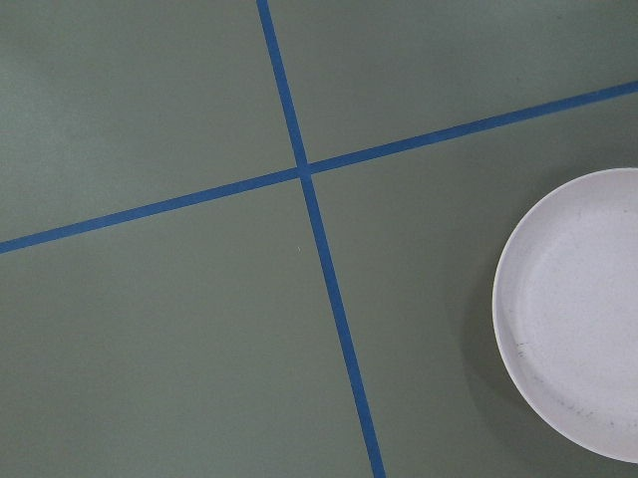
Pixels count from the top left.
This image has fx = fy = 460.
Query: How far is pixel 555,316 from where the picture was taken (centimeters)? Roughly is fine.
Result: ~39 cm
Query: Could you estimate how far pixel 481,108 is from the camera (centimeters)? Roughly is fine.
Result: ~41 cm
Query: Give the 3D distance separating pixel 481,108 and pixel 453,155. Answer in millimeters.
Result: ~51 mm
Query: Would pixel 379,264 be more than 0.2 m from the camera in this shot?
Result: yes
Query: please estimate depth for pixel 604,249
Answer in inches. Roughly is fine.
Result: ~15 in
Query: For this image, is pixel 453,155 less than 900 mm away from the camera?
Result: yes
